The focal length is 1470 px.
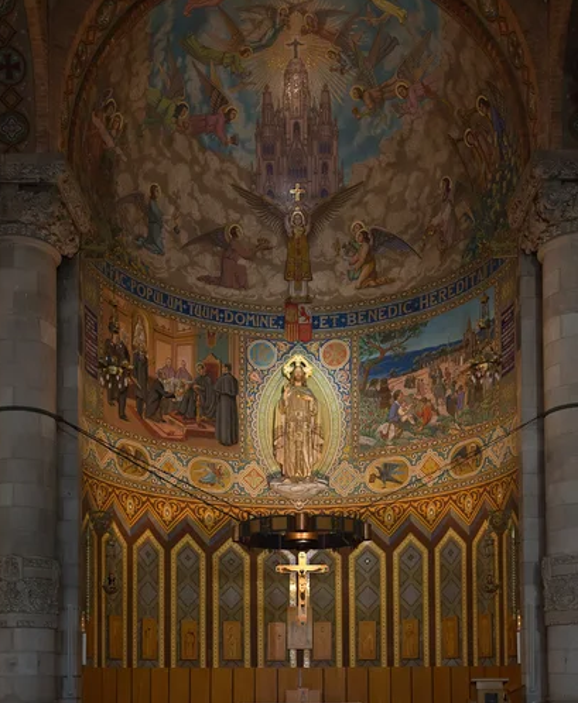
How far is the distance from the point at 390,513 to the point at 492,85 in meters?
7.78

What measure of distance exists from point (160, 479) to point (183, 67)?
7327mm

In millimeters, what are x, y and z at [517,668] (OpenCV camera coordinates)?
(3552, 4922, 22803)

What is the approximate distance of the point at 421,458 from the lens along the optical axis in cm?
2642

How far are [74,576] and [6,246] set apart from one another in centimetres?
495

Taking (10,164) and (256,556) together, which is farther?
(256,556)

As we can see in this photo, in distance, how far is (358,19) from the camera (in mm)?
25928

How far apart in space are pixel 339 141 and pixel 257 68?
208 centimetres

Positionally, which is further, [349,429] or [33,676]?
[349,429]

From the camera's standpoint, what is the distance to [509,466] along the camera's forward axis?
77.2 feet

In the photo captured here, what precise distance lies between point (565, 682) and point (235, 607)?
25.5 feet

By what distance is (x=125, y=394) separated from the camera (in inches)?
1005

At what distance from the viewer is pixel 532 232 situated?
22.2 metres

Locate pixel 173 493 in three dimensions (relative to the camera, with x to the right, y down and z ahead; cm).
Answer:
(-205, 252, 2607)

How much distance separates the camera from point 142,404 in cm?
2611

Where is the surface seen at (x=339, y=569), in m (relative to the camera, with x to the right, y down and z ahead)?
(0.92, 3.95, 26.61)

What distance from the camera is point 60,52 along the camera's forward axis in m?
22.2

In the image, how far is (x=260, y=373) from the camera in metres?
27.8

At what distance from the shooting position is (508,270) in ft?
79.5

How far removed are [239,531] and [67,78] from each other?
7514 mm
